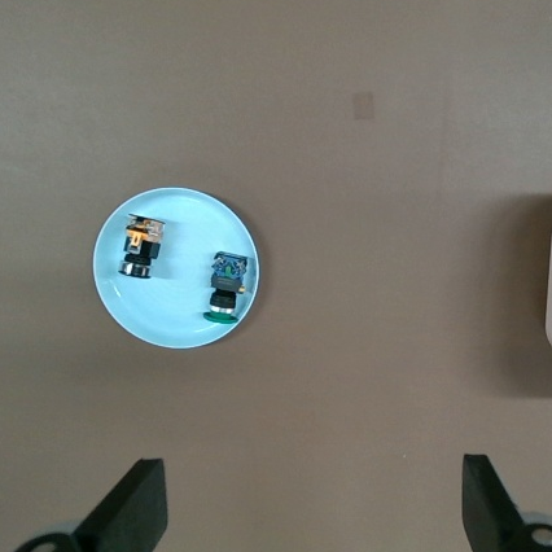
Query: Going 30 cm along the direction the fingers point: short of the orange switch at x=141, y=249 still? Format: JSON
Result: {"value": true}
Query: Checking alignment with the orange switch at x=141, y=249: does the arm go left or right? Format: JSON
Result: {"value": "left"}
